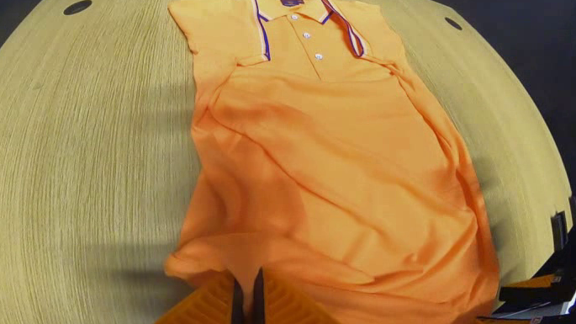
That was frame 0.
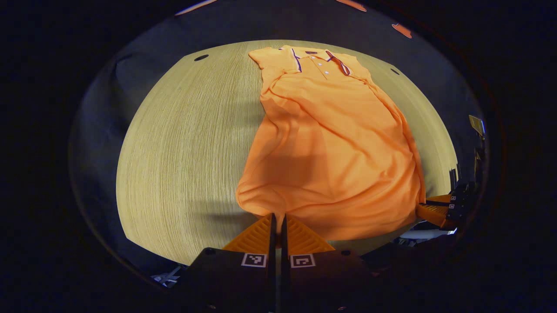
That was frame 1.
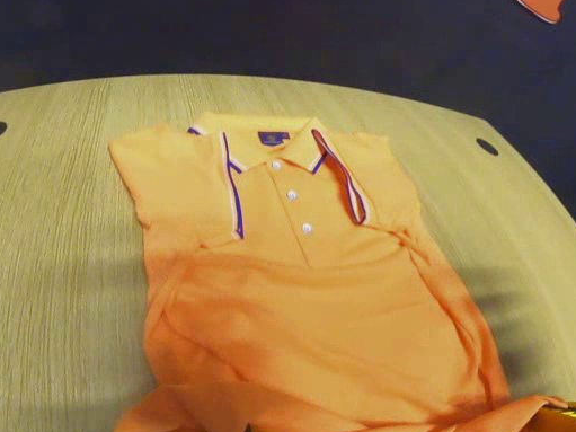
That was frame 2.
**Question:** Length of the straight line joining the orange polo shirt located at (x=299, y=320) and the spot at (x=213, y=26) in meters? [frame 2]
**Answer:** 0.499

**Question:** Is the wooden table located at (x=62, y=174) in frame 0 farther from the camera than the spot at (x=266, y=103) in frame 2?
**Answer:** no

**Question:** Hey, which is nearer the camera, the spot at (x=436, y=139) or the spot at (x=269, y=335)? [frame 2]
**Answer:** spot at (x=269, y=335)

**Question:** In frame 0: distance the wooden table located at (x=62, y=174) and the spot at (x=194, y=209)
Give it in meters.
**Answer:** 0.134

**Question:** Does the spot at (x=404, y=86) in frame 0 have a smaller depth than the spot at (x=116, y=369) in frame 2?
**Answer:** no

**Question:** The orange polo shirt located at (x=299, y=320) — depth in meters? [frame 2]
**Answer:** 0.259

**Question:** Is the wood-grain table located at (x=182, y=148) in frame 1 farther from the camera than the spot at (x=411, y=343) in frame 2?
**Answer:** no

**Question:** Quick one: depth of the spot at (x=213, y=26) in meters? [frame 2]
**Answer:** 0.486

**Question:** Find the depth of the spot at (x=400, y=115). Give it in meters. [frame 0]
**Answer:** 0.286

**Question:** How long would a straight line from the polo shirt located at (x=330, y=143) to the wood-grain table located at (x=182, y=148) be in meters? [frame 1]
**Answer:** 0.222

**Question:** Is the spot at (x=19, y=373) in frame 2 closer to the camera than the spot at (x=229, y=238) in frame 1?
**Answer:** no

